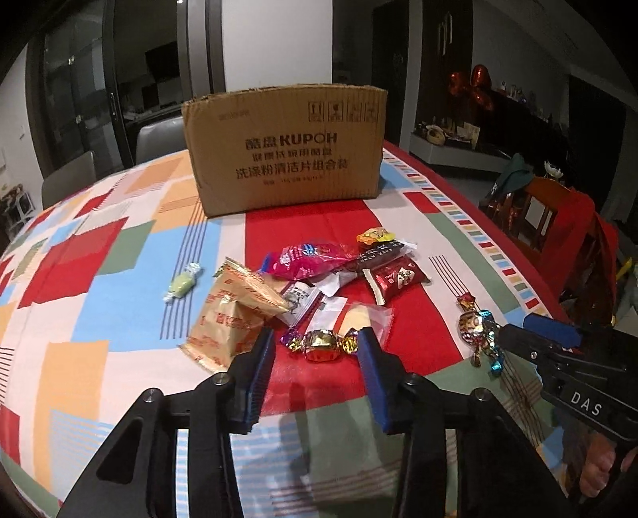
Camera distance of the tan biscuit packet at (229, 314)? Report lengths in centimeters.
Its depth is about 14.8 centimeters.
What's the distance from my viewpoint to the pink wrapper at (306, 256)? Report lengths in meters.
That's 0.197 meters.
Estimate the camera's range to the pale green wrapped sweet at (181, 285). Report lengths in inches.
Looks like 7.9 inches.
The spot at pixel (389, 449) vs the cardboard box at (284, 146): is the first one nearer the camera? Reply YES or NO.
YES
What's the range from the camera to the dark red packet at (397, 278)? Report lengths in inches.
Its depth is about 7.7 inches.
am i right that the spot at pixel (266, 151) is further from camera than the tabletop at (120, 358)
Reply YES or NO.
YES
